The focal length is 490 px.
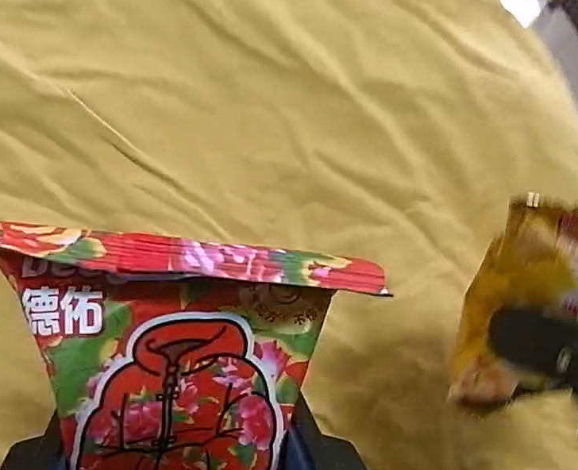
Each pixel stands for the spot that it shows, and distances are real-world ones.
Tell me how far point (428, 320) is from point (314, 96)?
0.473 feet

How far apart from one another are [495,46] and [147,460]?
1.218ft

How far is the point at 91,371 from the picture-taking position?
85 mm

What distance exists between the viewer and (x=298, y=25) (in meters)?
0.289

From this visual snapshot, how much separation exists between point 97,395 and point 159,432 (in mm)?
15

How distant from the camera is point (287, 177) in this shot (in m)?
0.266

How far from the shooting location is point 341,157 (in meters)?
0.278

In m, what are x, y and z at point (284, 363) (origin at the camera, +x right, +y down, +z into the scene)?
(0.000, 0.027, 0.101)

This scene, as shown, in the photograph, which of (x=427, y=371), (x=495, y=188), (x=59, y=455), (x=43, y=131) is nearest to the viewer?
(x=59, y=455)

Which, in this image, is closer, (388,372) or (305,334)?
(305,334)

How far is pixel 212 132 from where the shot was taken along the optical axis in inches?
10.17

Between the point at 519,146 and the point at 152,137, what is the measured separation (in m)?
0.249

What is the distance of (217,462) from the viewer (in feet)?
0.310

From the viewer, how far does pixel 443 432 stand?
261 millimetres

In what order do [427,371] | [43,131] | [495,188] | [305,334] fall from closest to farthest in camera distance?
[305,334], [43,131], [427,371], [495,188]

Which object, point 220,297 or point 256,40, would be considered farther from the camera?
point 256,40

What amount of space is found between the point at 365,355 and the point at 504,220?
134 millimetres

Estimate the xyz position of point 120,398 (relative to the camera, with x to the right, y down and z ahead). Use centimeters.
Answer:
(-3.2, 3.2, 8.7)

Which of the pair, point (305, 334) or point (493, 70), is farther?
point (493, 70)

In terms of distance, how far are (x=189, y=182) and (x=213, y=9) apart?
4.60 inches

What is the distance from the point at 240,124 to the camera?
0.867ft

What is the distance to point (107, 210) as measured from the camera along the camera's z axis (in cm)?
23.3

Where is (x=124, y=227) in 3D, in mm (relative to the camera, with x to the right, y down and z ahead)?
(-82, -4, 233)
